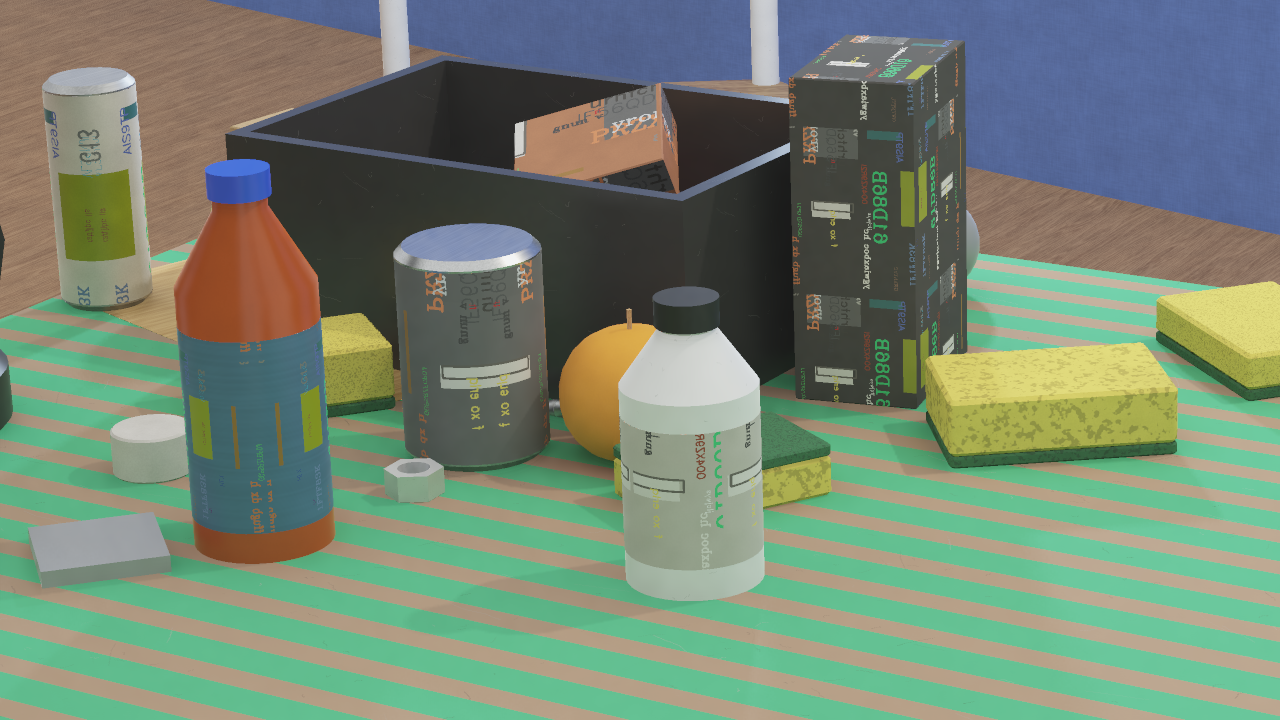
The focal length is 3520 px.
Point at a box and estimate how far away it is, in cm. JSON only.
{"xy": [878, 217], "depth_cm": 179.7}
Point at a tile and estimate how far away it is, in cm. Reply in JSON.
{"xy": [98, 550], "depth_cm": 165.3}
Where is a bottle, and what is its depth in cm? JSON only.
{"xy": [691, 457], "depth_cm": 156.7}
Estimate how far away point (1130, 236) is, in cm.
464.6
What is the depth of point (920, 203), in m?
1.798
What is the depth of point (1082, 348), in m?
1.798
